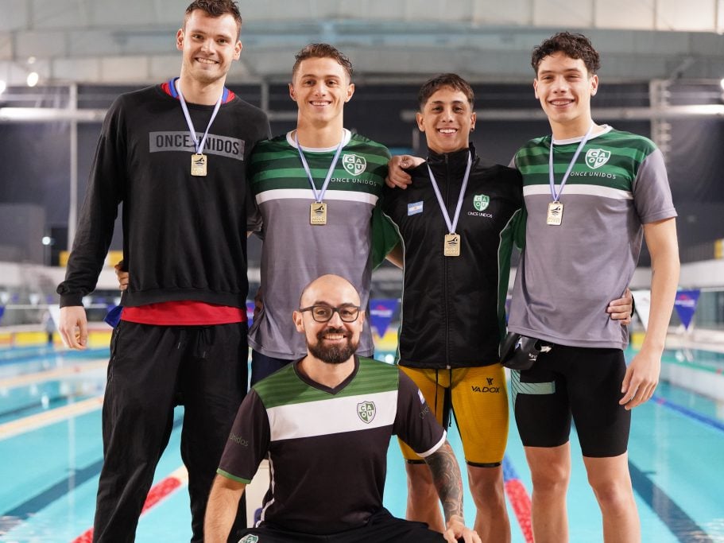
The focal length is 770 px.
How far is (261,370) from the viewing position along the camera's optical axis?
2614mm

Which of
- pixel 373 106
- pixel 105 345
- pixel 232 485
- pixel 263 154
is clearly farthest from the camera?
pixel 373 106

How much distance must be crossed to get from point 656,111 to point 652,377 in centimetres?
2023

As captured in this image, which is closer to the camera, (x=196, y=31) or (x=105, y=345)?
(x=196, y=31)

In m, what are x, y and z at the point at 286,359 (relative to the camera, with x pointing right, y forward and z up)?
(-0.25, 2.60, -0.30)

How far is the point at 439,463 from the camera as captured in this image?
2.37m

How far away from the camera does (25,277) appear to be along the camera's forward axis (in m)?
20.7

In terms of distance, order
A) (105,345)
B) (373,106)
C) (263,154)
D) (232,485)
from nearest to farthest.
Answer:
1. (232,485)
2. (263,154)
3. (105,345)
4. (373,106)

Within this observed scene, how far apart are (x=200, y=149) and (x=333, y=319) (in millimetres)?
751

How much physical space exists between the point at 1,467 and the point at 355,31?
512 inches

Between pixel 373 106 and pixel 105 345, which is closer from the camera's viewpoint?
pixel 105 345

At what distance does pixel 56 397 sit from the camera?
912cm

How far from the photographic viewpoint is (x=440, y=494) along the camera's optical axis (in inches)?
92.2

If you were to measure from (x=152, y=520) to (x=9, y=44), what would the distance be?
594 inches

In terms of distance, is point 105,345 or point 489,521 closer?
point 489,521

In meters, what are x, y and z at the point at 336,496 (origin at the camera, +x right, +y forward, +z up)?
(-0.08, 2.28, -0.67)

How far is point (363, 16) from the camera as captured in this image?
14.1 m

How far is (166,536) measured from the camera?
3.92 meters

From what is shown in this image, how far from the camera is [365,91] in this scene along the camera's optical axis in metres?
21.4

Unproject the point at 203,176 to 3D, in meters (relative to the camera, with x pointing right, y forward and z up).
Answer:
(-0.52, 2.54, 0.31)

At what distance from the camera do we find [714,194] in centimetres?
2005

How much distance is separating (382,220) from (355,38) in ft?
48.0

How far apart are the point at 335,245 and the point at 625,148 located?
1029 mm
